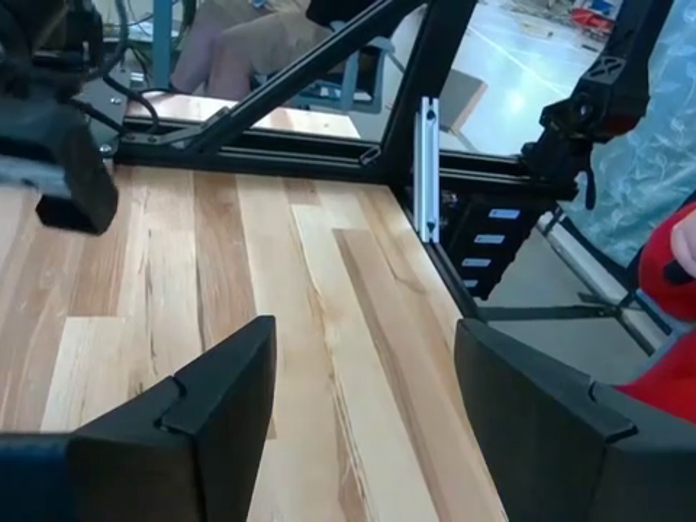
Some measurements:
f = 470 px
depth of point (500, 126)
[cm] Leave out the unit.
298.2
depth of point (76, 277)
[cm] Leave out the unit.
33.7
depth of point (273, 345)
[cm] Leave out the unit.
9.9
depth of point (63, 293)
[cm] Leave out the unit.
32.2
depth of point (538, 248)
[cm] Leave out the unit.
222.4
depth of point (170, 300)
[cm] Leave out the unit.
34.4
